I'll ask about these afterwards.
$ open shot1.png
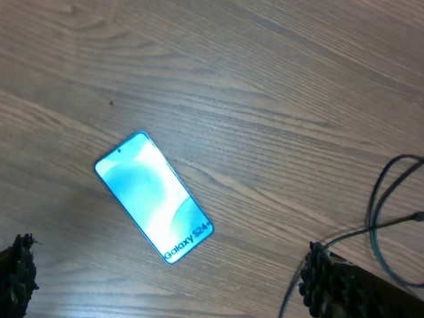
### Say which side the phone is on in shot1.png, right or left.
left

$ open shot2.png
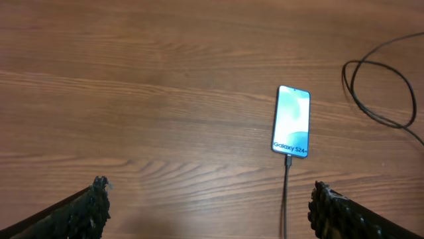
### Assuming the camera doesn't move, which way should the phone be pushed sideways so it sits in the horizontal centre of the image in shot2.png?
left

